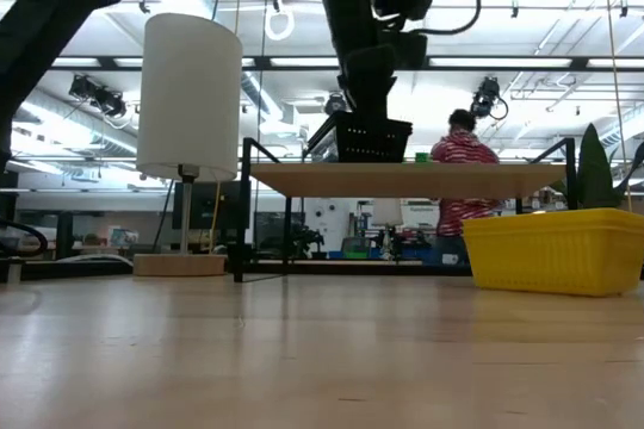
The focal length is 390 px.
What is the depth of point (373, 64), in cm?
40.5
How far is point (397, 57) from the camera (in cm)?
40.7
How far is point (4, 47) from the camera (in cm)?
38.5
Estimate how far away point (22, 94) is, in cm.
41.3
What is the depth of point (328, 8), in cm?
46.9
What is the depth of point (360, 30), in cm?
46.2
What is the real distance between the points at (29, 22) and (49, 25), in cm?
1.6
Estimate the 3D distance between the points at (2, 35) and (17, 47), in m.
0.017
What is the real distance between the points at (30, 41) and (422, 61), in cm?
41.6
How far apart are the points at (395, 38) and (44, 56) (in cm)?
38.3
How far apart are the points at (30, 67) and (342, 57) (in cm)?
32.9
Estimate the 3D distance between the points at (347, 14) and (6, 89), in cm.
36.3
